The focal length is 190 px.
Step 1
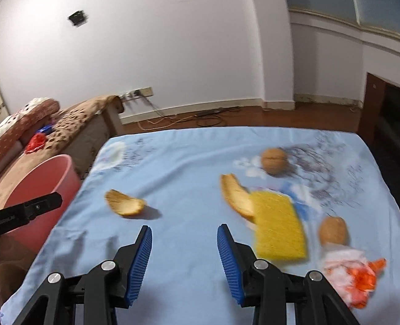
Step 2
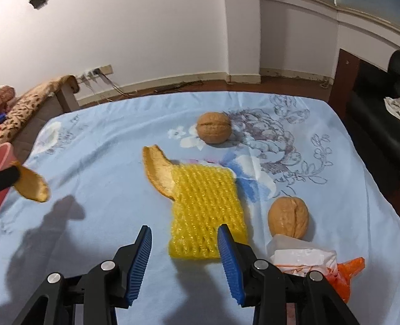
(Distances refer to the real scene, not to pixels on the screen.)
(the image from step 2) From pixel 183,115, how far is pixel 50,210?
around 0.208 meters
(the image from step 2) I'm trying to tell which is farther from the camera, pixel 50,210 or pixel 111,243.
pixel 50,210
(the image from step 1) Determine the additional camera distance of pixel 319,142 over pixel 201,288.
around 0.129 meters
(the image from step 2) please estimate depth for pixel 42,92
around 0.568 meters
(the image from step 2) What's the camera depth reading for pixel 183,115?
around 0.251 meters
